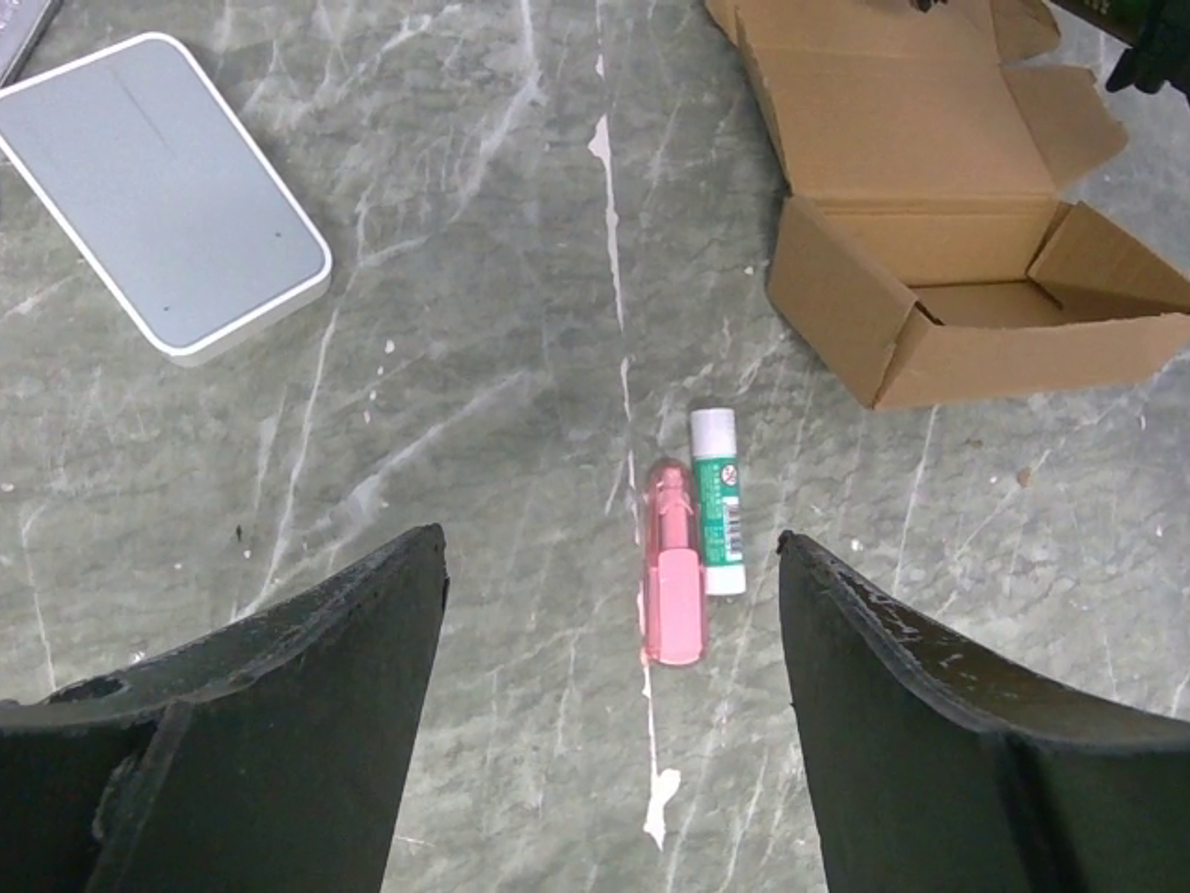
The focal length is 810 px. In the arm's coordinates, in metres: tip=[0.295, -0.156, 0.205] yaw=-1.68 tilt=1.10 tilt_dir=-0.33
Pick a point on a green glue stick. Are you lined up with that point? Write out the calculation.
Green glue stick: pixel (713, 432)
Spot straight below the gripper: (437, 562)
Error right in the picture ~ 0.113 m
Error up in the picture ~ 0.060 m
Picture right, in the arm's axes = (cos(yaw), sin(yaw)) = (cos(-1.68), sin(-1.68)) = (-0.109, -0.994)
Picture up, in the arm's axes = (-sin(yaw), cos(yaw)) = (0.994, -0.109)
Move = error right * picture right + error up * picture up = 0.113 * (-0.109, -0.994) + 0.060 * (0.994, -0.109) = (0.047, -0.119) m
Goal = tip + move = (0.295, -0.156) + (0.047, -0.119) = (0.342, -0.275) m
Length of the move = sqrt(0.047**2 + (-0.119)**2) = 0.128 m
Lined up (within 0.02 m)? 0.128 >= 0.02, so no
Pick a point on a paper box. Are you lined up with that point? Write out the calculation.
Paper box: pixel (965, 289)
Spot straight below the gripper: (437, 562)
Error right in the picture ~ 0.270 m
Error up in the picture ~ 0.152 m
Picture right, in the arm's axes = (cos(yaw), sin(yaw)) = (cos(-1.68), sin(-1.68)) = (-0.109, -0.994)
Picture up, in the arm's axes = (-sin(yaw), cos(yaw)) = (0.994, -0.109)
Move = error right * picture right + error up * picture up = 0.270 * (-0.109, -0.994) + 0.152 * (0.994, -0.109) = (0.122, -0.285) m
Goal = tip + move = (0.295, -0.156) + (0.122, -0.285) = (0.417, -0.441) m
Length of the move = sqrt(0.122**2 + (-0.285)**2) = 0.310 m
Lined up (within 0.02 m)? 0.310 >= 0.02, so no
